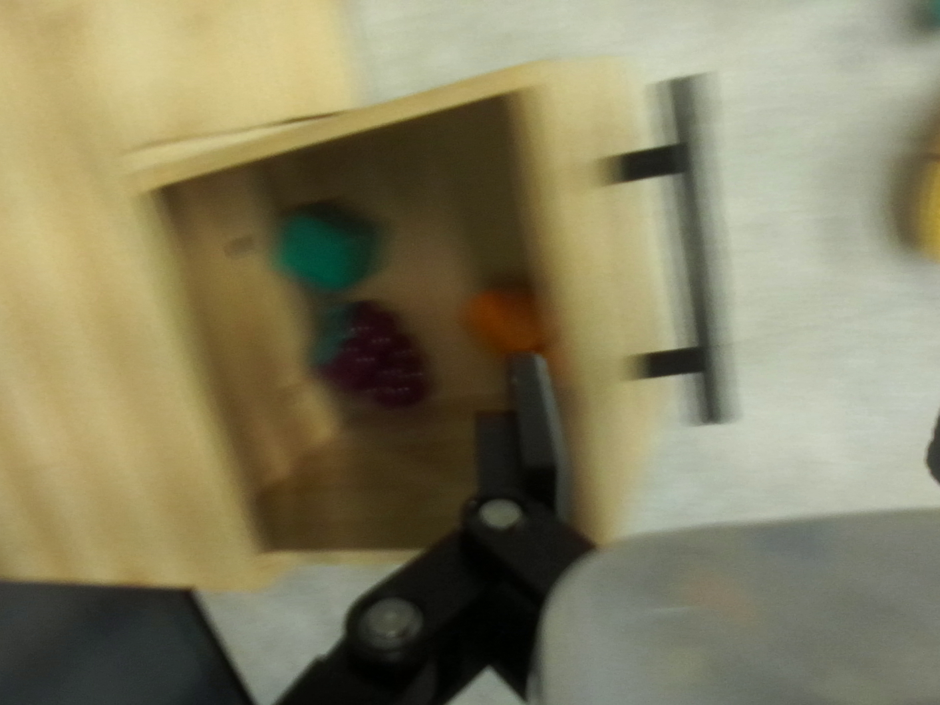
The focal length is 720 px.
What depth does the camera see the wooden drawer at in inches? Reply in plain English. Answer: The depth is 8.6 in.
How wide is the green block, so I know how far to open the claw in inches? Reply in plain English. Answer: Probably around 1.9 in.
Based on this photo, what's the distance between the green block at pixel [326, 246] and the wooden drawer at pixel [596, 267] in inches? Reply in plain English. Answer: Straight line: 6.7 in.
